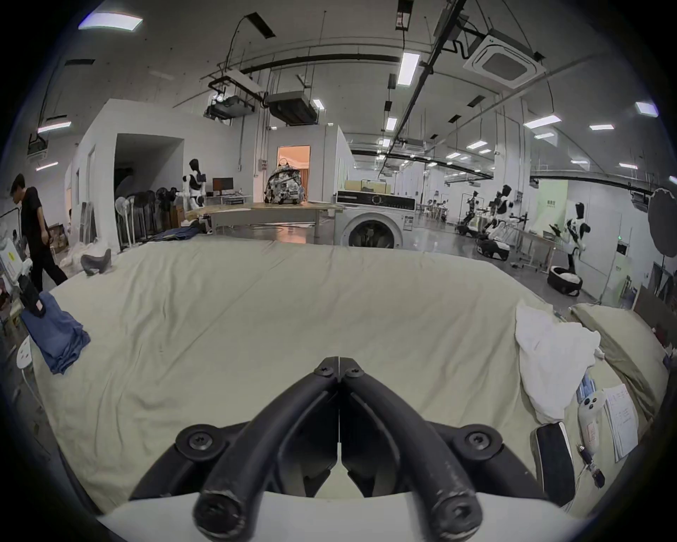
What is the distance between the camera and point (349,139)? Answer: 672 cm
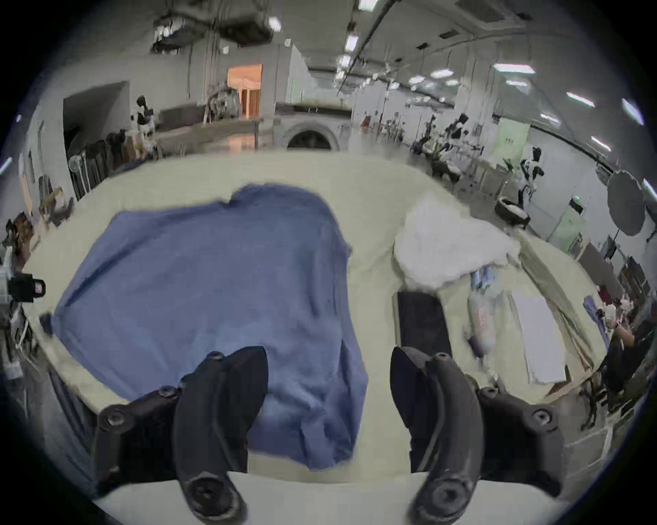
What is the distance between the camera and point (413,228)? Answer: 37 cm
